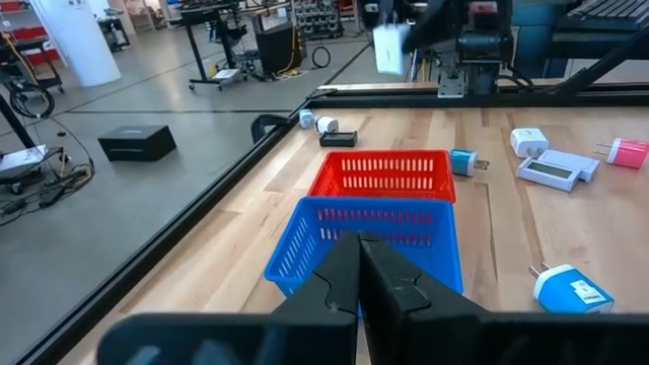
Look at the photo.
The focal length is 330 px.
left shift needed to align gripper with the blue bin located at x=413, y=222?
no
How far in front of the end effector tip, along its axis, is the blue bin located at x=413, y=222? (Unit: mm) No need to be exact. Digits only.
202
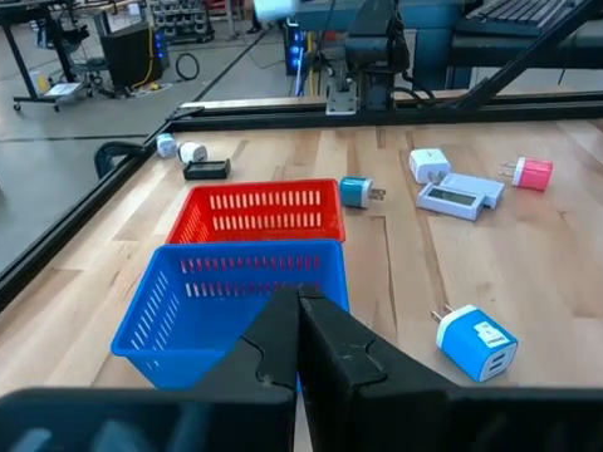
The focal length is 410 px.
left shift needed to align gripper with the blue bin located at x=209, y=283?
yes
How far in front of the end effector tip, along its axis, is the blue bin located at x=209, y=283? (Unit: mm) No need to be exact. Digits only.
222
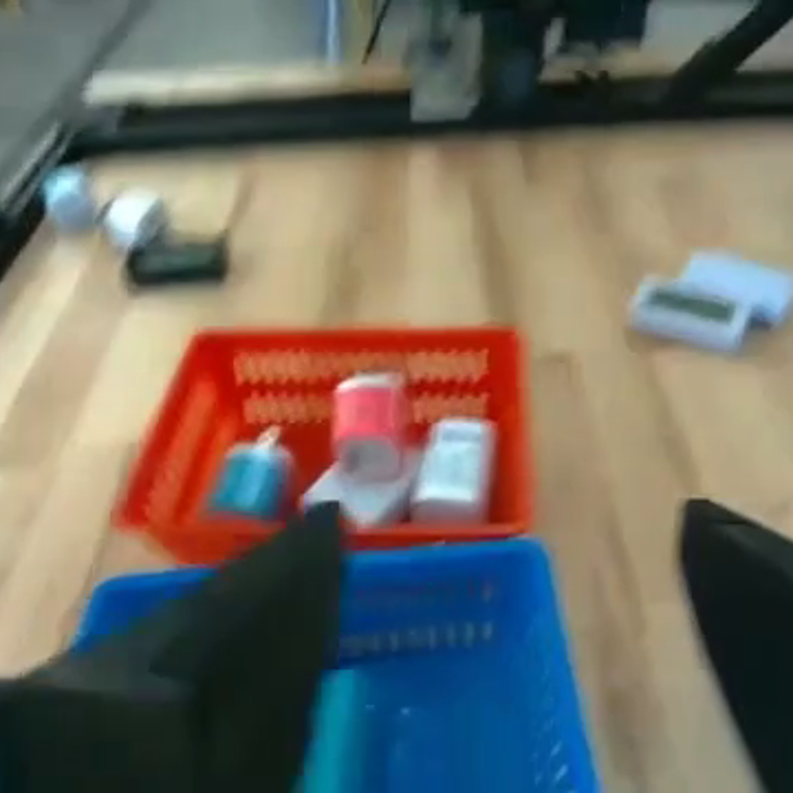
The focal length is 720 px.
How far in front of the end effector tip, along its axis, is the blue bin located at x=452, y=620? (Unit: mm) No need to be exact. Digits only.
120
